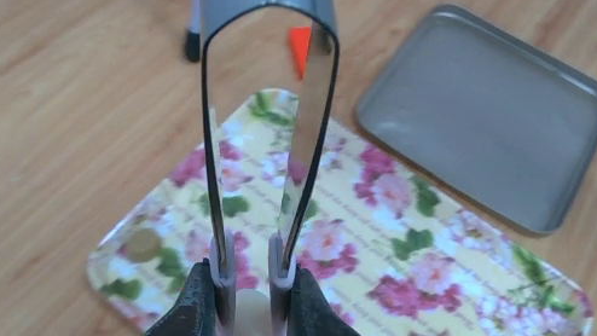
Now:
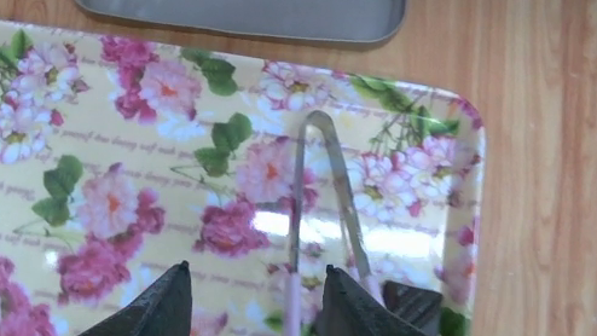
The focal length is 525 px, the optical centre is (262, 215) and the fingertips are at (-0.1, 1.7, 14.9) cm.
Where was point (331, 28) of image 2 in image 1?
[508, 210]
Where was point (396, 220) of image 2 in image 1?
out of view
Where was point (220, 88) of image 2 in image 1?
[423, 210]
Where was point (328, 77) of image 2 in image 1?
[497, 236]
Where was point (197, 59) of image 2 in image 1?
[418, 186]
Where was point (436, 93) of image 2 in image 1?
[566, 281]
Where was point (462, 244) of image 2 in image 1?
out of view
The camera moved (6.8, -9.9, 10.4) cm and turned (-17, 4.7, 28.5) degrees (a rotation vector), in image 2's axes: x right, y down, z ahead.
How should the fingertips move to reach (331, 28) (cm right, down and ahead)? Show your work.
In image 1: (508, 210)
Lens distortion: small
Corrected for the turn = (508, 210) rotated by (17, -4.7, -28.5) degrees = (404, -57)
Disparity in y = -57 - 28 = -85 px
Pixels from centre = -57 - 215 = -272 px
Depth = (focal length * move down - pixels from centre * move ahead) / disparity = (525 * (-9.9) - (-272) * 10.4) / (-85) = (-5197.5 - (-2828.8)) / (-85) = -2368.7 / (-85) = 27.9 cm
Right of the camera = (x - centre x) * depth / focal length = (331 - 262) * 27.9 / 525 = 3.7 cm
Down from the camera = (y - centre y) * depth / focal length = (28 - 215) * 27.9 / 525 = -9.9 cm
Offset = (right, down, depth) - fingertips = (3.7, -9.9, 27.9) - (-0.1, 1.7, 14.9) = (3.8, -11.6, 13.0) cm
If I closed now, would that point be between the fingertips? no
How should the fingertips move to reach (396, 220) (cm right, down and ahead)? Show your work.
In image 1: out of view, so can't triangulate
Depth ~ 26.5 cm
Right of the camera = (x - centre x) * depth / focal length = (396 - 262) * 26.5 / 525 = 6.8 cm
Down from the camera = (y - centre y) * depth / focal length = (220 - 215) * 26.5 / 525 = 0.3 cm
Offset = (right, down, depth) - fingertips = (6.8, 0.3, 26.5) - (-0.1, 1.7, 14.9) = (6.9, -1.4, 11.6) cm
If I closed now, would that point be between the fingertips? no
